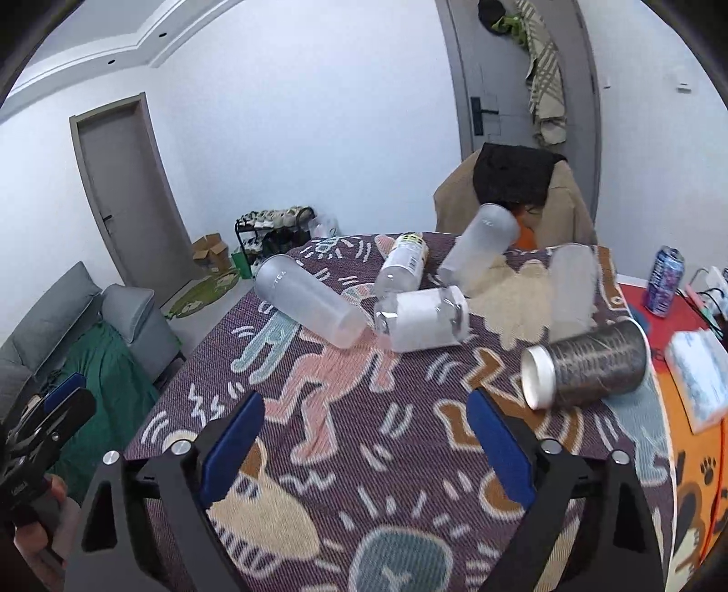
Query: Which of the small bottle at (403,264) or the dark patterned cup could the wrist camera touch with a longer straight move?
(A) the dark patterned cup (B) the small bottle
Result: (B) the small bottle
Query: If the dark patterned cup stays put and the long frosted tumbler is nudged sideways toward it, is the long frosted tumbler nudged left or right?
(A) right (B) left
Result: (A) right
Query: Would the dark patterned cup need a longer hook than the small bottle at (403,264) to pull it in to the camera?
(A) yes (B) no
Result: (B) no
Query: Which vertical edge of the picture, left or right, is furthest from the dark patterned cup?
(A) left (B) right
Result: (A) left
